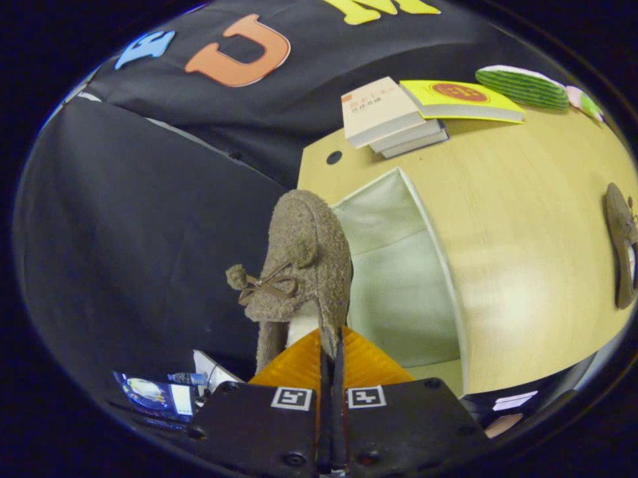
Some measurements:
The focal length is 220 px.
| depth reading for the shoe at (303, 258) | 6 inches |
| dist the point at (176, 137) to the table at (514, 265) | 43 inches |
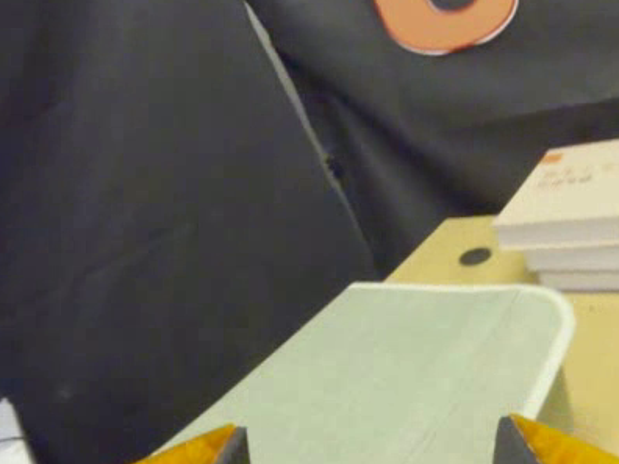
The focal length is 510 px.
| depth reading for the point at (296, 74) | 46 inches |
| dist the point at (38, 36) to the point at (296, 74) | 24 inches |
